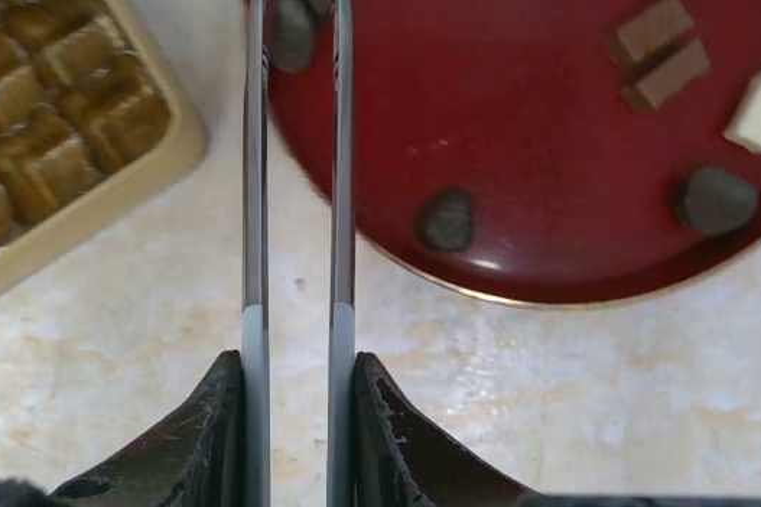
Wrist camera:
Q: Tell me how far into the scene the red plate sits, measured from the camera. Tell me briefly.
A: Maybe 12.3 inches.
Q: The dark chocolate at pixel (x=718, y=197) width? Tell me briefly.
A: 1.4 inches wide.
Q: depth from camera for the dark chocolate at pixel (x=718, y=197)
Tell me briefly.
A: Close to 11.5 inches.
